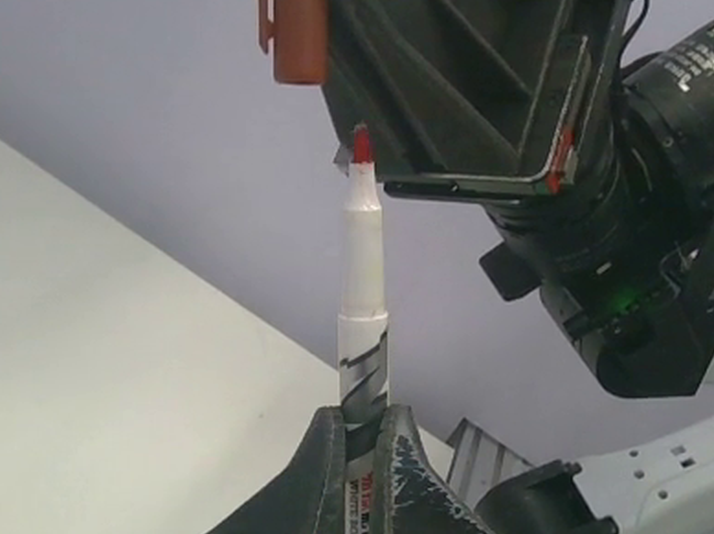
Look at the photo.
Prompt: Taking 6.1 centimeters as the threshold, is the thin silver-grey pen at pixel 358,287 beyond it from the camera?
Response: Yes.

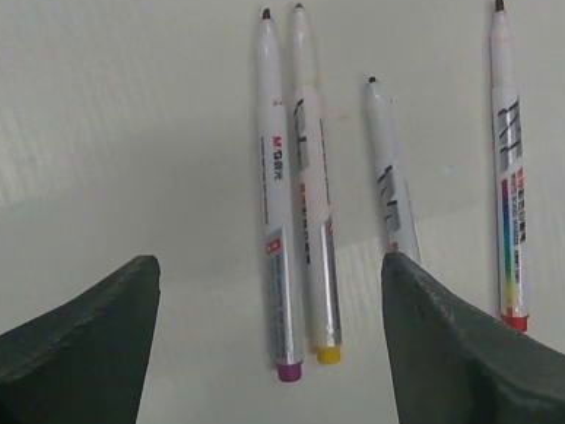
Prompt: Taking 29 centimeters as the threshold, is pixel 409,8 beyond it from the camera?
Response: No.

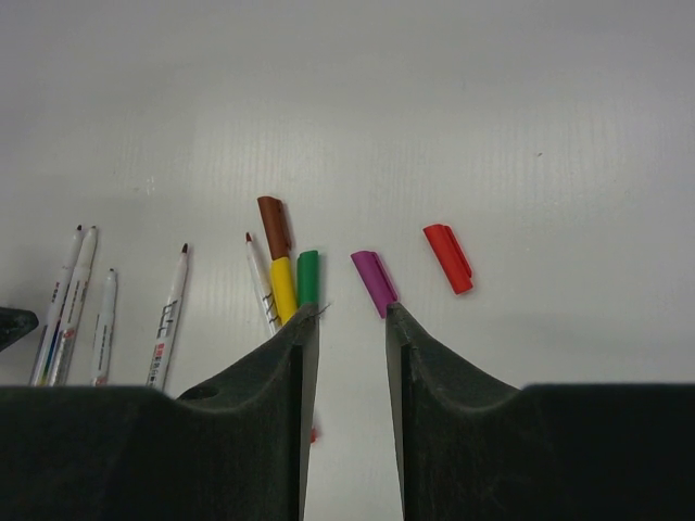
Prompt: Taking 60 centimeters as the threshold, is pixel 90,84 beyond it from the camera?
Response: No.

